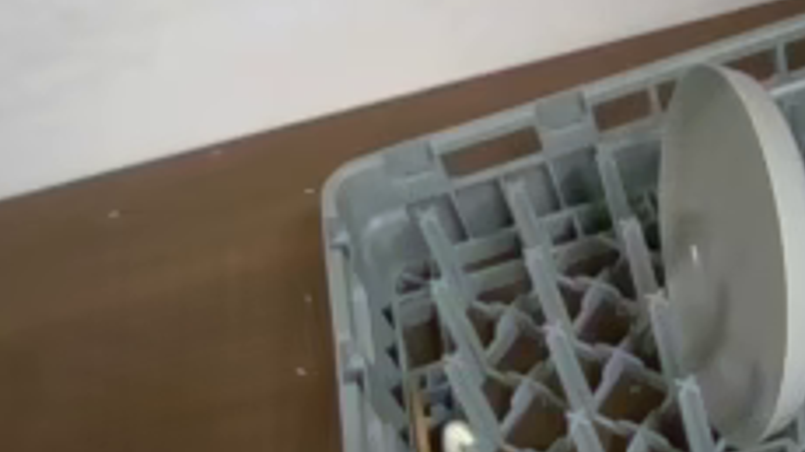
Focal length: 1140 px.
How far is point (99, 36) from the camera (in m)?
0.830
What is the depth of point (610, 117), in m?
0.737
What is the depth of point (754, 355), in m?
0.544
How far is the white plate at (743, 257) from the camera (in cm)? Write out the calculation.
Real span ≈ 17.0 cm
Edges: (721, 68), (762, 437)
Span in pixels = √((762 - 721)² + (437 - 68)²) = 371 px
Depth = focal length × real span / span in pixels = 1140 × 17.0 / 371 = 52.2 cm
